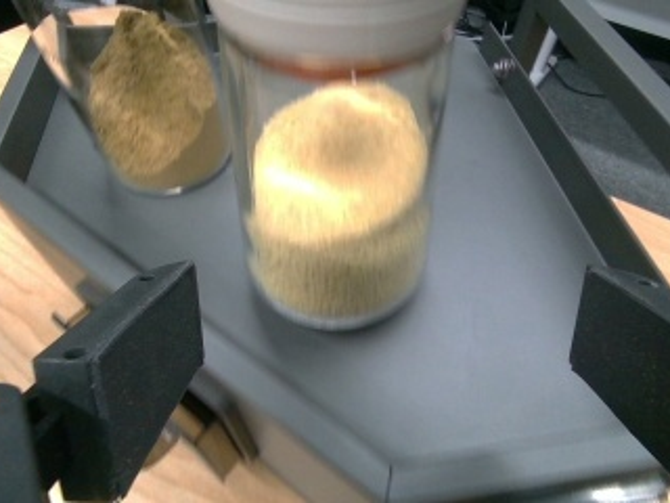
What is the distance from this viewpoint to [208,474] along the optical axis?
9.73 inches

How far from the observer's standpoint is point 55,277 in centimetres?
31.8

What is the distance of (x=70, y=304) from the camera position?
30.1 cm

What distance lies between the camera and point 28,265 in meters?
0.326

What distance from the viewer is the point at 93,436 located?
64 mm

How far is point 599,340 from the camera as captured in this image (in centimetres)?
8.8

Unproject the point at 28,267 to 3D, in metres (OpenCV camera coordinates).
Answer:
(-0.216, 0.011, 0.324)

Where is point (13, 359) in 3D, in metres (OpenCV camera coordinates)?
(-0.195, 0.066, 0.280)

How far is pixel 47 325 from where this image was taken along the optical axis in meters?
0.292

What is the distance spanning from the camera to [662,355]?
0.072 metres

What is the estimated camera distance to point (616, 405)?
84mm
